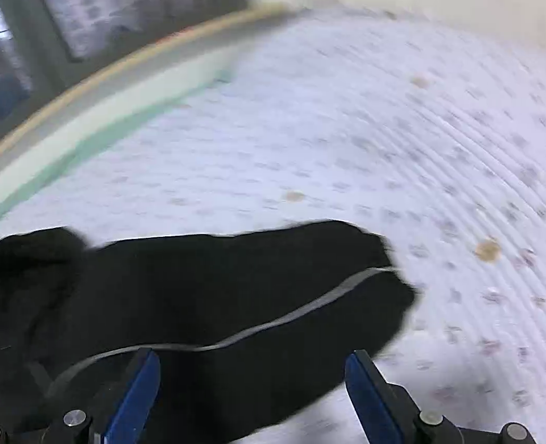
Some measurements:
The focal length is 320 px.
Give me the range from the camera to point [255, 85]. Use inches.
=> 23.4 inches
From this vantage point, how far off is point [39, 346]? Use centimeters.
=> 33.3 centimeters
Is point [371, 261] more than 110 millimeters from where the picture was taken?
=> yes
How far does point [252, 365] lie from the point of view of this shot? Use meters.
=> 0.241 meters
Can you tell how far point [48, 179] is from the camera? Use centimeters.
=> 76.8 centimeters
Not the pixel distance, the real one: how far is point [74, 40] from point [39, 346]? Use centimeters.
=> 84.0 centimeters
